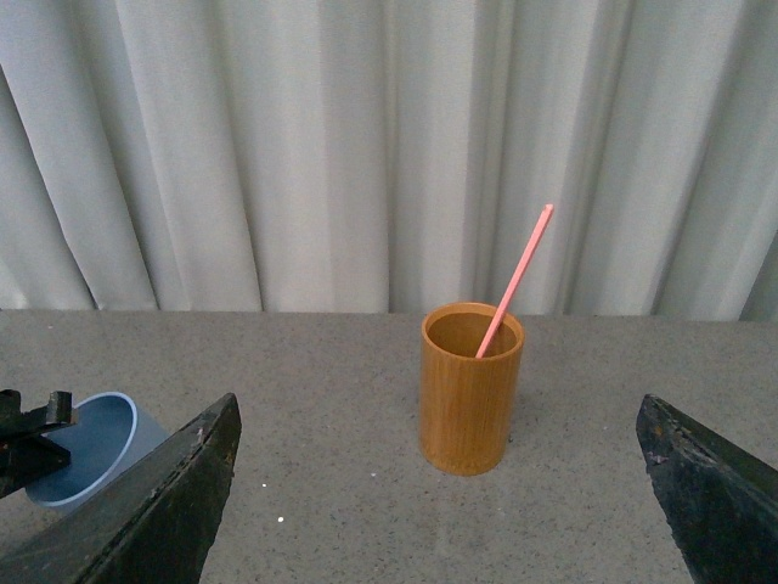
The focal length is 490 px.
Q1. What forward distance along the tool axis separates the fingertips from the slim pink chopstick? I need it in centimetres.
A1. 29.6 cm

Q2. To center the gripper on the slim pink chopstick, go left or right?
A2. right

